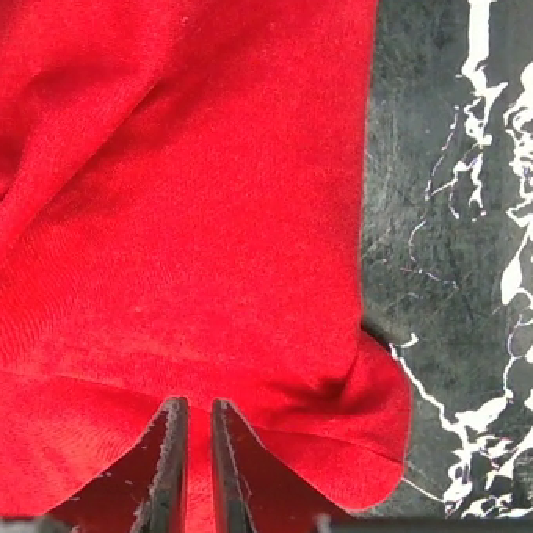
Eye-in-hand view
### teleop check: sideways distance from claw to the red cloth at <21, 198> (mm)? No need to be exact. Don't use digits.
Fifty-four millimetres to the left.

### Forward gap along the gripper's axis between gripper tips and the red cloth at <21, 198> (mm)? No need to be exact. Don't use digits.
Seventy-one millimetres.

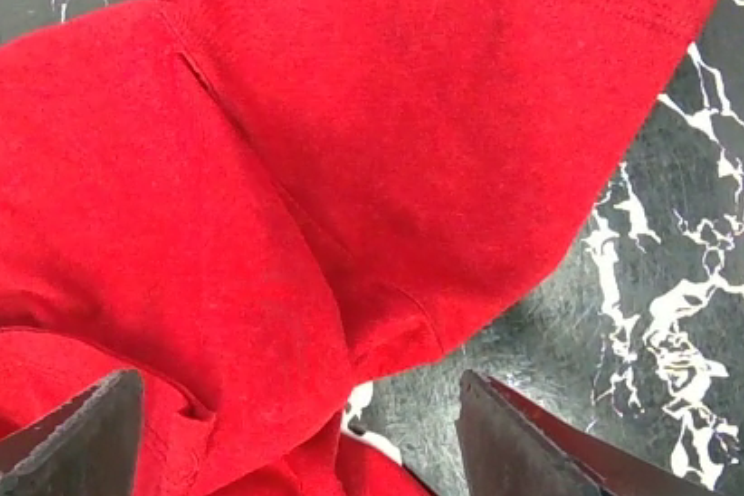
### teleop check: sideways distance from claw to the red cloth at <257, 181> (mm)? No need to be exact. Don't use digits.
Sixteen millimetres to the left.

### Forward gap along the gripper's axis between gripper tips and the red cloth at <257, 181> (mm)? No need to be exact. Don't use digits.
One hundred thirty-eight millimetres.

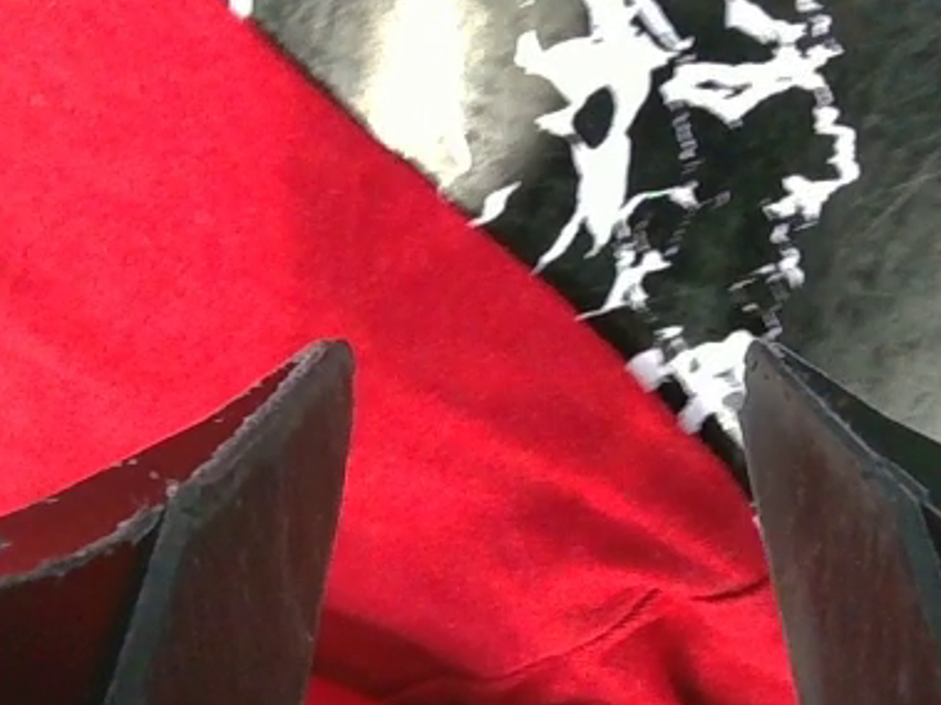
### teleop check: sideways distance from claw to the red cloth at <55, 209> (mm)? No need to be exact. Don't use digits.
Eighty-four millimetres to the left.

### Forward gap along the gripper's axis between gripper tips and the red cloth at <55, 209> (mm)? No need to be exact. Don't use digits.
Twenty-nine millimetres.

